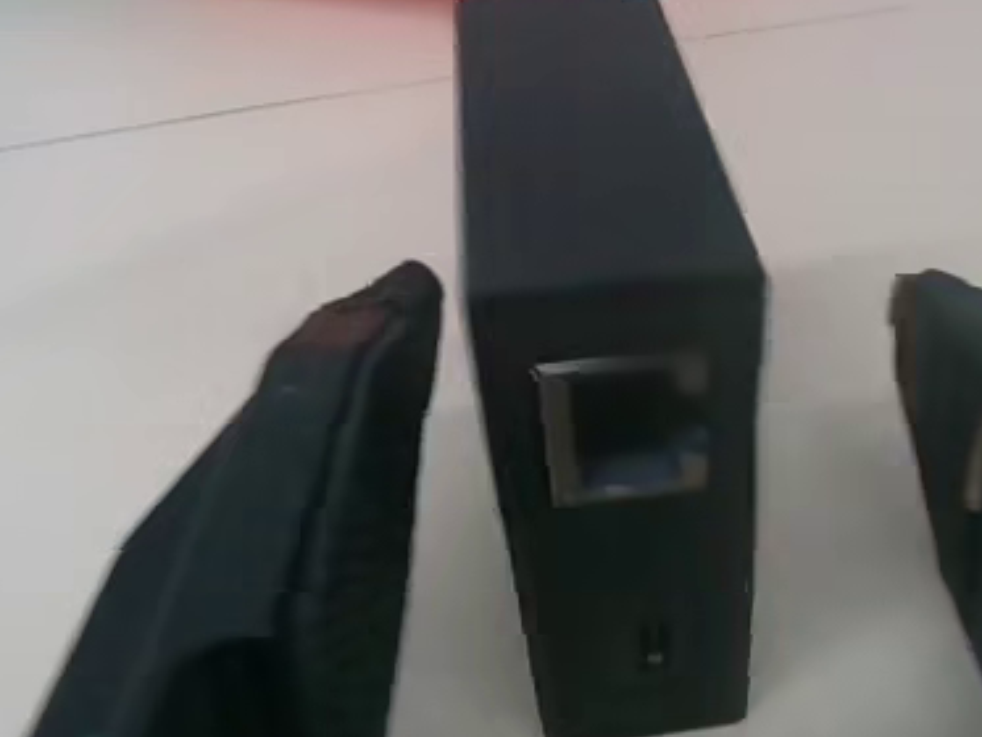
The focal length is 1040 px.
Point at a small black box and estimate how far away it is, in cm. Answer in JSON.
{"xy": [606, 243], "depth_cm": 7.5}
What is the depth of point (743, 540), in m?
0.082
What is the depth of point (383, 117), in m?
0.193
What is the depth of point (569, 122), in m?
0.089
